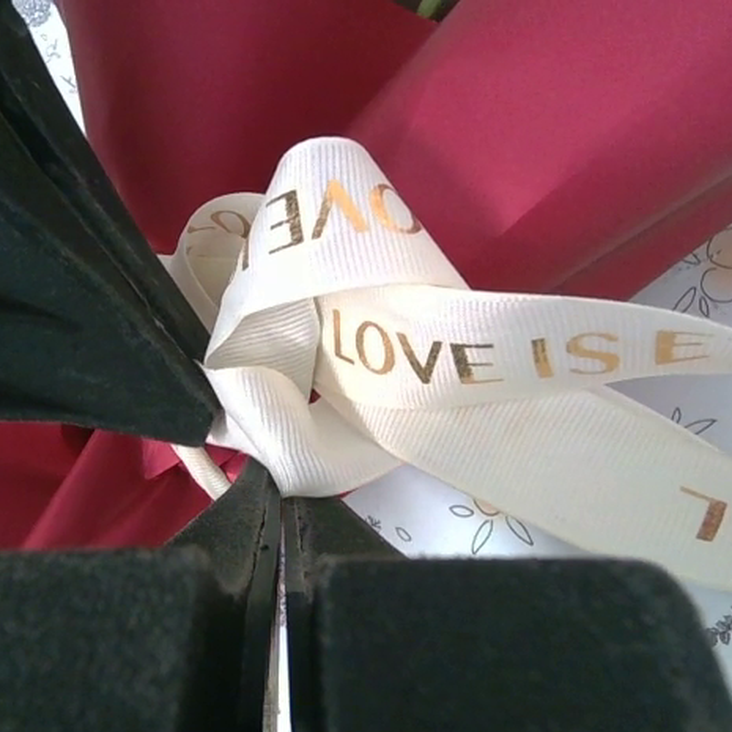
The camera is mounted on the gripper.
Q1. Placing a thin print of this photo face down on a lightbox and looking down through the paper, which side would the paper seen at (542,126) appear on: right or left? Format: JSON
A1. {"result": "left"}

Q2. If the camera rolled a full turn around its lens axis, which side of the image would the paper seen at (542,126) be on, left or right? Format: JSON
A2. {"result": "right"}

